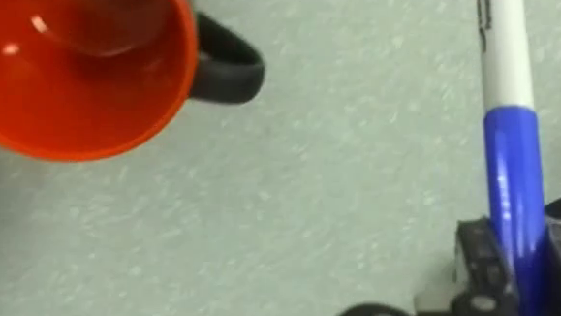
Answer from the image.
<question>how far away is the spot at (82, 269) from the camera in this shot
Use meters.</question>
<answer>0.401 meters</answer>
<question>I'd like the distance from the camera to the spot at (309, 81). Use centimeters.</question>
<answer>35.7 centimeters</answer>
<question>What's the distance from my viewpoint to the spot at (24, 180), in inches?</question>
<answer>14.8 inches</answer>
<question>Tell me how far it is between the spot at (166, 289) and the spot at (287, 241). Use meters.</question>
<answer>0.073 meters</answer>
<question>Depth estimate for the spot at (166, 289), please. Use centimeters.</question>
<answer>40.9 centimeters</answer>
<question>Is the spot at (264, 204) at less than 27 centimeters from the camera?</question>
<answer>no</answer>
